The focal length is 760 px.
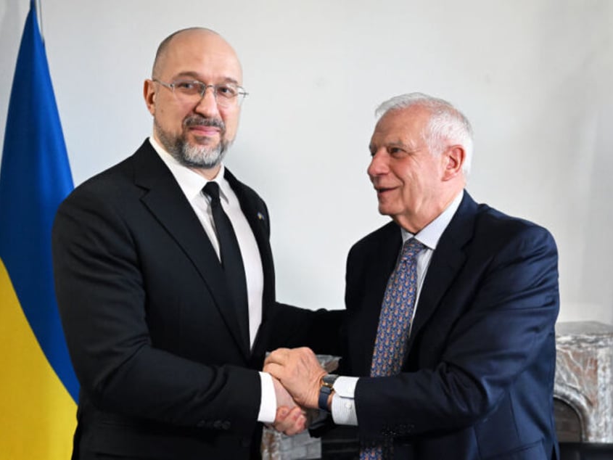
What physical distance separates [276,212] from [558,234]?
152 cm

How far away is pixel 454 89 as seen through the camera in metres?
3.73

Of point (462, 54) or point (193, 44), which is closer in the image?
point (193, 44)

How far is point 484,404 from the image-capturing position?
72.0 inches

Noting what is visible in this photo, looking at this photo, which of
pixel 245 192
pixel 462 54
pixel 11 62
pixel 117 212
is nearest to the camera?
pixel 117 212

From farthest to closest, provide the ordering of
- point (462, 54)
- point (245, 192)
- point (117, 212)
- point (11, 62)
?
point (462, 54) → point (11, 62) → point (245, 192) → point (117, 212)

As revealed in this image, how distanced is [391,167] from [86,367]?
972 mm

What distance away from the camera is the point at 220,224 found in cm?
206

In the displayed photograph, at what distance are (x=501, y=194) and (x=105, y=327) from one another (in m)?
2.54

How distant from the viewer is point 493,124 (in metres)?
3.80

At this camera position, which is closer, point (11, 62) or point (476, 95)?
point (11, 62)

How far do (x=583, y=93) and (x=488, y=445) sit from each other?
2565mm

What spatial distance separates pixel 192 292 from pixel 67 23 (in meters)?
1.74

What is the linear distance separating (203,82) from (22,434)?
143 cm

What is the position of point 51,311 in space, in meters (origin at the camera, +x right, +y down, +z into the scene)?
(-0.89, 0.29, 2.66)

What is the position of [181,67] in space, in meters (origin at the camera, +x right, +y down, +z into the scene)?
(-0.34, -0.44, 2.06)

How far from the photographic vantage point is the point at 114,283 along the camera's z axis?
1.82 m

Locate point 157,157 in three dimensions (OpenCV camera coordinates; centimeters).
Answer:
(-40, -20, 205)

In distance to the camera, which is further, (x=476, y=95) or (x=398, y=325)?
(x=476, y=95)

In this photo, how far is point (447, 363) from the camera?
6.17 ft

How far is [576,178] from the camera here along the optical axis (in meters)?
3.92

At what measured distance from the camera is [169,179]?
2012 millimetres

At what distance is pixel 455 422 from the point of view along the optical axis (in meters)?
1.85
